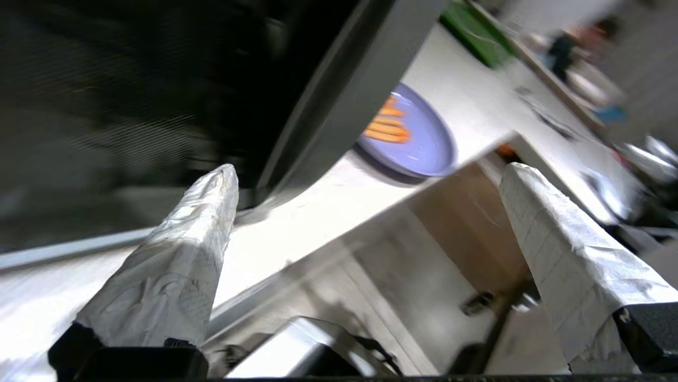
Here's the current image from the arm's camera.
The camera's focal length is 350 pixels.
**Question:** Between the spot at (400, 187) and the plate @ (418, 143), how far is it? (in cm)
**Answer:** It comes to 10.1 centimetres.

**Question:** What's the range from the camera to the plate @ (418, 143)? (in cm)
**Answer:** It's about 49.4 centimetres away.

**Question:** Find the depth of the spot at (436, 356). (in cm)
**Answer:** 130.9 centimetres from the camera.

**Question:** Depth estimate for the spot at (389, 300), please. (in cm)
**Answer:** About 133.9 centimetres.

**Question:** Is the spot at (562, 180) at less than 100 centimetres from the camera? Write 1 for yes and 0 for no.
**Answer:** 1

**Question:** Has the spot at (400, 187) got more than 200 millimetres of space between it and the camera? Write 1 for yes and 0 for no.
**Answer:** 1

